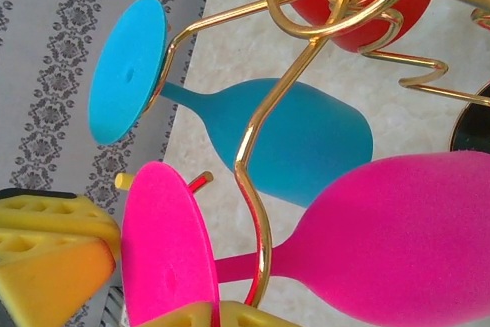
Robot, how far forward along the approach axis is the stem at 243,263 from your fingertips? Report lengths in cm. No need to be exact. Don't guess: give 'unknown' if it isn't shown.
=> approx. 4 cm
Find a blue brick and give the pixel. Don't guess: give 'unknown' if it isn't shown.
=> unknown
